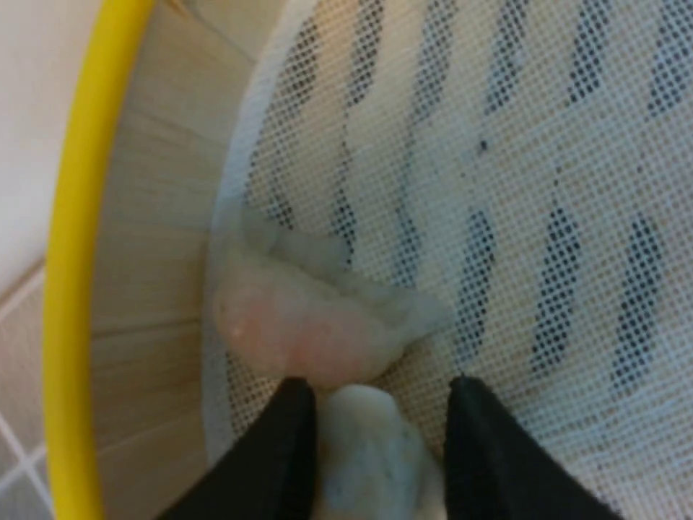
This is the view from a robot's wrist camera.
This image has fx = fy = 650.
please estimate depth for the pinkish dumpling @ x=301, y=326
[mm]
Around 114 mm

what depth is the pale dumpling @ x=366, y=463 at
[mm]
Around 102 mm

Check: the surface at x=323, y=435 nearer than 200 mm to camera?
Yes

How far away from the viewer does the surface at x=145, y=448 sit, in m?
Around 0.113 m

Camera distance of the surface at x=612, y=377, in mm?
Around 110 mm

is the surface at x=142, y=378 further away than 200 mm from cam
No

